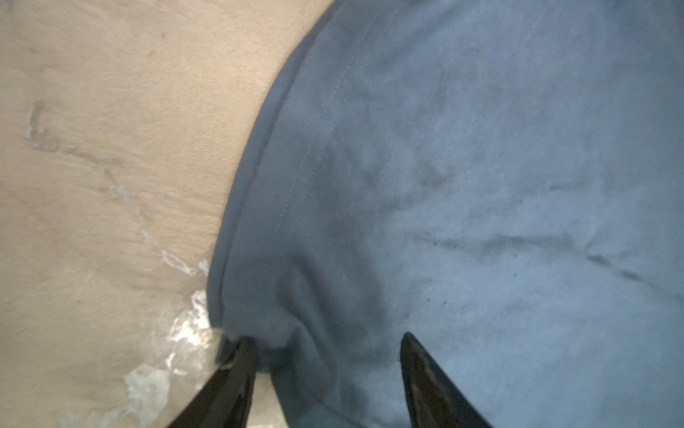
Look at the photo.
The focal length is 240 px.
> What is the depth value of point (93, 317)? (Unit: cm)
8.8 cm
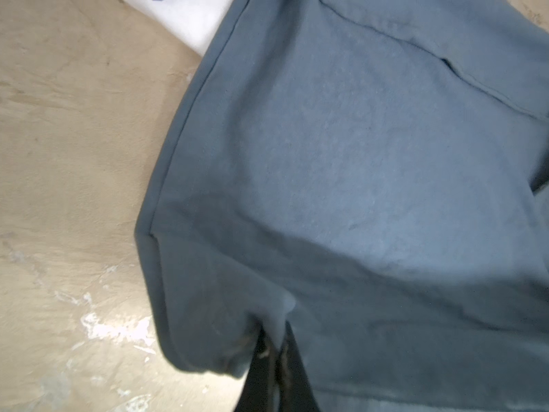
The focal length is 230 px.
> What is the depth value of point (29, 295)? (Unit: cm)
12.9 cm
